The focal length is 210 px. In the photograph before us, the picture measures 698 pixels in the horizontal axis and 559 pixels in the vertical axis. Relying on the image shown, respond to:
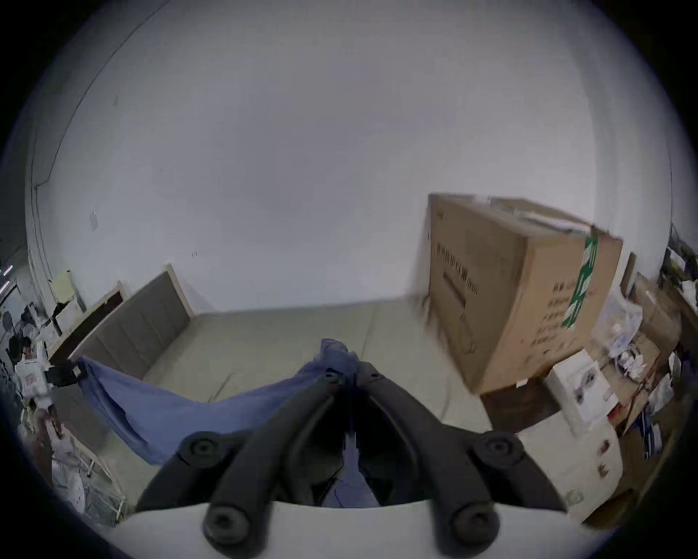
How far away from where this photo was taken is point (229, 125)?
0.669 meters

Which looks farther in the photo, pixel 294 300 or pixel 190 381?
pixel 294 300

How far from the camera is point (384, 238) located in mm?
918

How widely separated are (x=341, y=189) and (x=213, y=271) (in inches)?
33.48

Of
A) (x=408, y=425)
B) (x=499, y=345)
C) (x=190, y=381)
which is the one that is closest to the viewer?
(x=408, y=425)

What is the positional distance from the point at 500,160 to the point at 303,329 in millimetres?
1227

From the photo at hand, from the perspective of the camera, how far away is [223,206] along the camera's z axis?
33.83 inches

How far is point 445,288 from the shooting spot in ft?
2.465

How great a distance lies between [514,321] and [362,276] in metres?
0.721

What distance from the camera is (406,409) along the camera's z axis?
65 mm

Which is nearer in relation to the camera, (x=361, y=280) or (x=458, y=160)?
(x=458, y=160)

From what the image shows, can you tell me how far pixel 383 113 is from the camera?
25.84 inches

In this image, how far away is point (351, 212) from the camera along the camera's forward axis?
34.21 inches

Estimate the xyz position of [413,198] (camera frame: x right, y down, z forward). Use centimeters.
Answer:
(28.3, -35.4, 82.6)

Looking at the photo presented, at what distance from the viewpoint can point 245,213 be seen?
0.879 m

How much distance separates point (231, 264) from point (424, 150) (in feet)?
3.618

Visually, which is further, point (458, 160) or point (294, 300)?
point (294, 300)

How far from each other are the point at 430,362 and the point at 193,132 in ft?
4.885

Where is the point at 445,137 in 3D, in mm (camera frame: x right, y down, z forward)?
(410, -607, 682)

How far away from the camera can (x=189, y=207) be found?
0.855m

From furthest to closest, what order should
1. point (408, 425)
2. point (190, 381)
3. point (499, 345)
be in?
point (190, 381) > point (499, 345) > point (408, 425)

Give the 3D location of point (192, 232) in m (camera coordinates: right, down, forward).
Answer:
(-0.871, -0.263, 0.922)

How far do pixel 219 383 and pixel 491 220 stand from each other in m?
1.034
